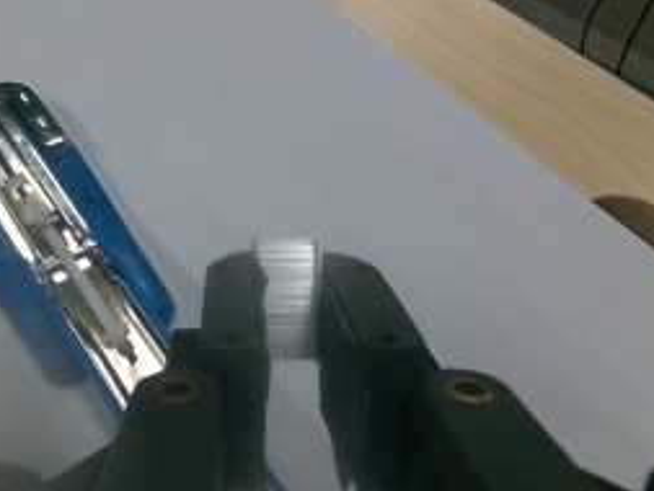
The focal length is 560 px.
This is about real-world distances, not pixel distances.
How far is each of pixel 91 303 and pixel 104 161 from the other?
0.09 m

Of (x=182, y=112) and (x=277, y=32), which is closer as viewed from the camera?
(x=182, y=112)

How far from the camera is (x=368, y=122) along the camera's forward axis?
0.25 metres

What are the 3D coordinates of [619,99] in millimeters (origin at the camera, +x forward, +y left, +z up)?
(313, -145, 74)

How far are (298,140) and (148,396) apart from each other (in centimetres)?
19.0

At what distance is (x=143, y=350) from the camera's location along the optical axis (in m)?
0.15

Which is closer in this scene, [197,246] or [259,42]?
[197,246]

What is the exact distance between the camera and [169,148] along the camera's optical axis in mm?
231

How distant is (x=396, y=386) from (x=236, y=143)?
18.0 centimetres

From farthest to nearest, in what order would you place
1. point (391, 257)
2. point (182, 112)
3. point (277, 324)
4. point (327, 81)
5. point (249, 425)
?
1. point (327, 81)
2. point (182, 112)
3. point (391, 257)
4. point (277, 324)
5. point (249, 425)

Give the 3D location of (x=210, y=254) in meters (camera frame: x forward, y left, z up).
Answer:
(0.206, 0.044, -0.003)

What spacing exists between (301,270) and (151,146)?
15.9 cm

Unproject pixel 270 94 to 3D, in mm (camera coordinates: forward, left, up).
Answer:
(255, 26, 68)

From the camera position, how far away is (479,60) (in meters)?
0.32

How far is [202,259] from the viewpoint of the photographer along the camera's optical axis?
20.5 cm

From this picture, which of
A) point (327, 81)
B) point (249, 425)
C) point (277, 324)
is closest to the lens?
point (249, 425)

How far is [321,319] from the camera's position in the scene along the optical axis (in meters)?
0.09

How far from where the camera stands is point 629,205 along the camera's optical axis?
275 millimetres

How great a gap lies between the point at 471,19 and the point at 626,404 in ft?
0.75

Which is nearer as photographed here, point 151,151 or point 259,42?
point 151,151

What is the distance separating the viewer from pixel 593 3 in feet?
5.08

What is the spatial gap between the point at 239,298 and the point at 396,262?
138mm

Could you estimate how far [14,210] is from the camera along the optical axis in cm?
17.0
